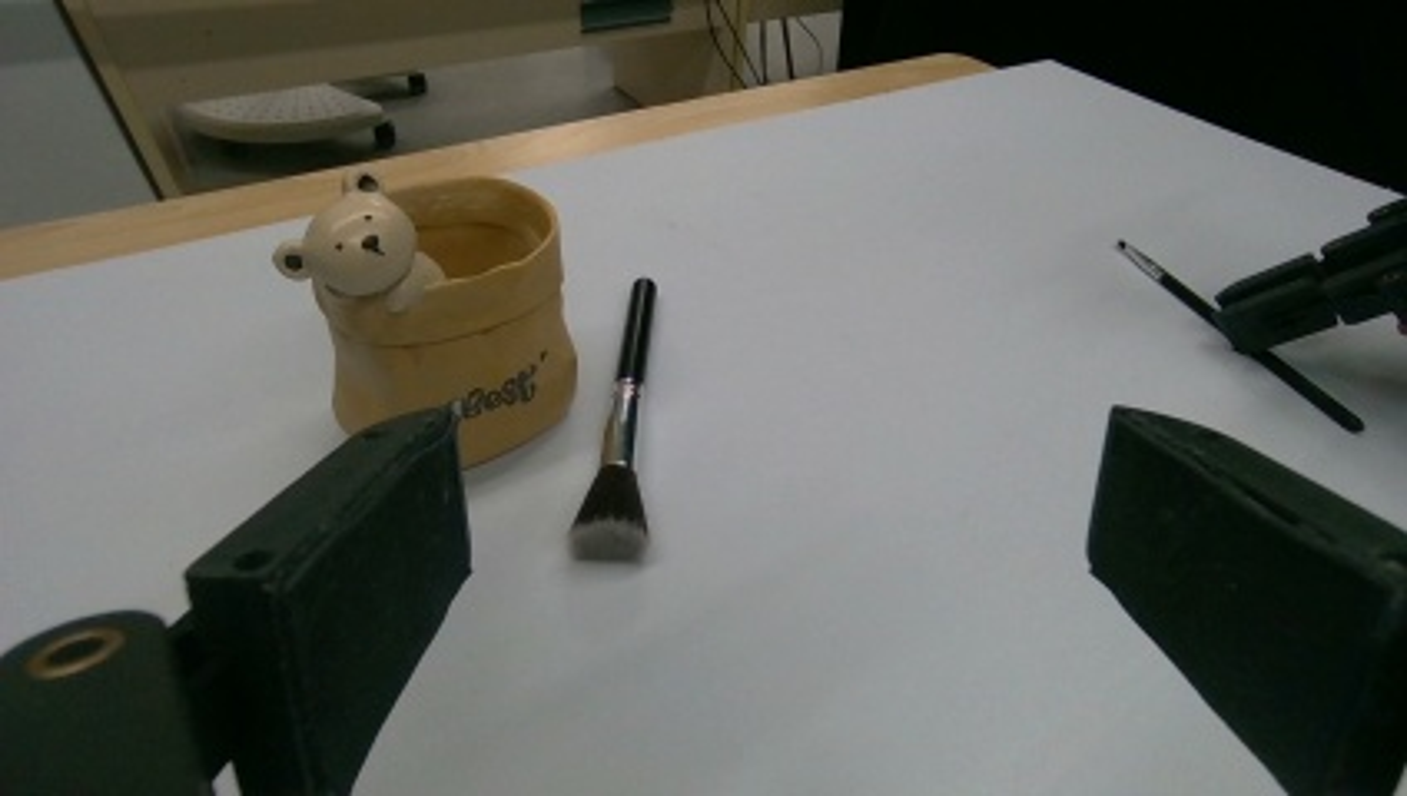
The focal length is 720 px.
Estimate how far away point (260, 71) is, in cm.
121.5
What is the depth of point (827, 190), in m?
0.430
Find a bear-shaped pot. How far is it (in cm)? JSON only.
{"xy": [446, 316], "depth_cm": 21.2}
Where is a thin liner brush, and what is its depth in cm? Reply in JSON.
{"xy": [1302, 386], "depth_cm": 31.3}
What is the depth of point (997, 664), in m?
0.213
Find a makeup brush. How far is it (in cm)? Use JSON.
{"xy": [618, 422], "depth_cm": 26.4}
